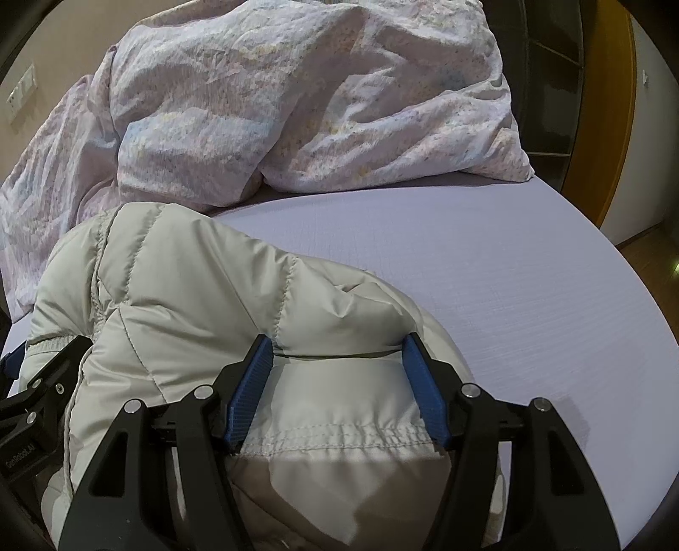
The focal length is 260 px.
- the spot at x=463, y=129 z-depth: 0.248 metres.
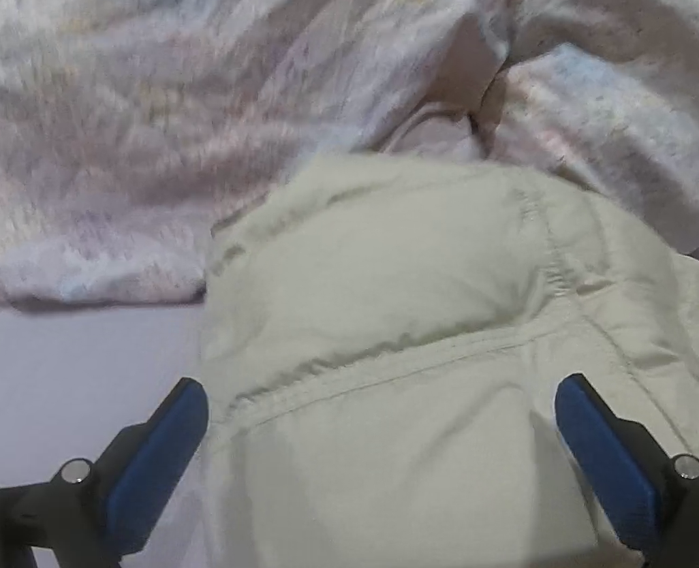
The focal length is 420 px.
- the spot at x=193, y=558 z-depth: 0.145 metres.
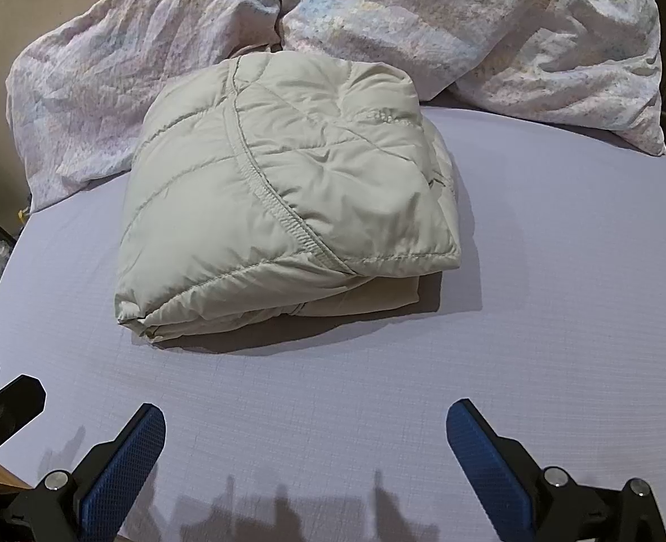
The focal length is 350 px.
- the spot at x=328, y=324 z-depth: 0.291 metres.
